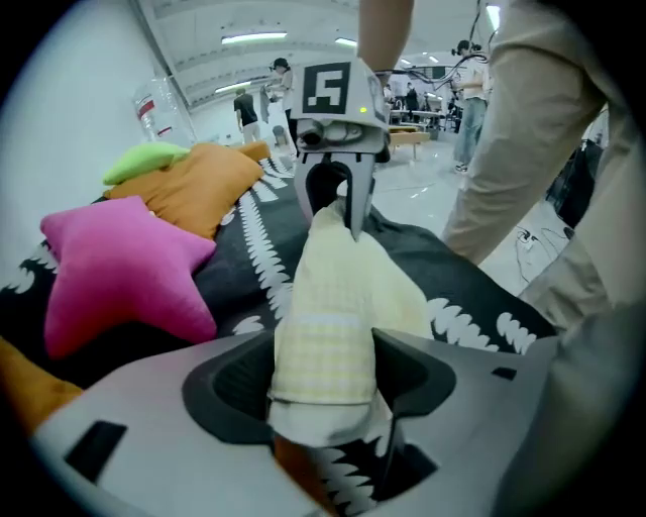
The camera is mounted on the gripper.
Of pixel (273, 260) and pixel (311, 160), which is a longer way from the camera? pixel (273, 260)
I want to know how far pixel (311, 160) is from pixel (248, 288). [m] 0.207
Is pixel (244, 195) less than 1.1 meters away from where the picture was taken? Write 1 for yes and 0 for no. 1
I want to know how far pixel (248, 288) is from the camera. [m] 0.223
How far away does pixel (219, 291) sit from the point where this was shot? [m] 0.224
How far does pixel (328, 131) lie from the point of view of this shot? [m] 0.142
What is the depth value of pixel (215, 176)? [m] 0.391
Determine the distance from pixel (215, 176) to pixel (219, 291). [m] 0.388
